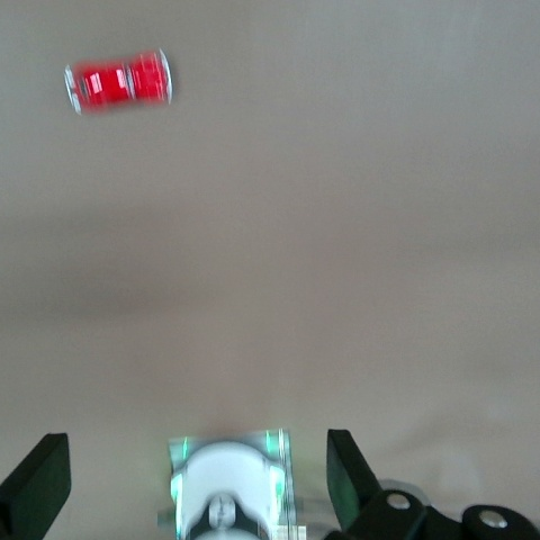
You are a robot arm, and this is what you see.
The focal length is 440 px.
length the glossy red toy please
roughly 11.8 centimetres
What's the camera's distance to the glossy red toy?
roughly 48.8 centimetres
